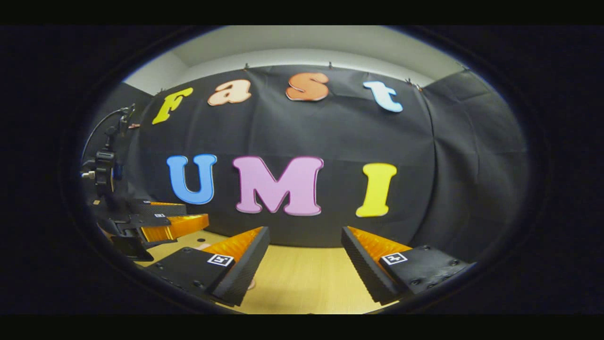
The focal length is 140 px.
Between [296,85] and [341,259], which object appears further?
[341,259]

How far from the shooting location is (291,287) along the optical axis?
403mm

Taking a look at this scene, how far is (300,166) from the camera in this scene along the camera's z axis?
1.703 ft

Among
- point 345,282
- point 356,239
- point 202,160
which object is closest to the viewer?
point 356,239

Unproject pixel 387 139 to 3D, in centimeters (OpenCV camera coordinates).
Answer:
(34.7, -19.6, 48.0)

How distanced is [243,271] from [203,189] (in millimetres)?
659

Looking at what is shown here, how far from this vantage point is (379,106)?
0.450m

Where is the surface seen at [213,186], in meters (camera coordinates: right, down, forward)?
(-0.403, 0.026, 0.557)

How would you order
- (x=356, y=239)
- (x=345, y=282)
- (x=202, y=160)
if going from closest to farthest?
(x=356, y=239) → (x=345, y=282) → (x=202, y=160)

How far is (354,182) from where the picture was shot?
529mm

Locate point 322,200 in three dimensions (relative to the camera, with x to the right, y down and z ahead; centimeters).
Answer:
(8.0, 8.7, 55.3)

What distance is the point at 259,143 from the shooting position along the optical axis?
503 mm

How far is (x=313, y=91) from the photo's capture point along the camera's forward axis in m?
0.466

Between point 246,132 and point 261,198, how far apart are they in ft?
0.990

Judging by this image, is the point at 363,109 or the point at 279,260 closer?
the point at 363,109

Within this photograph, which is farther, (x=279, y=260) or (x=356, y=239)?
(x=279, y=260)

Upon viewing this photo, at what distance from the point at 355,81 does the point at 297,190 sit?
23.91 inches

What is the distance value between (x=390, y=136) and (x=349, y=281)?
70.5cm

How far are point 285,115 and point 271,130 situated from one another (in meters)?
0.084

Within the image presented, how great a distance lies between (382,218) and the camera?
0.566m

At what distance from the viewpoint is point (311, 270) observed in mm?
523

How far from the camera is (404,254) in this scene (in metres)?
0.063

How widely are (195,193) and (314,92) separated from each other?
77.5cm
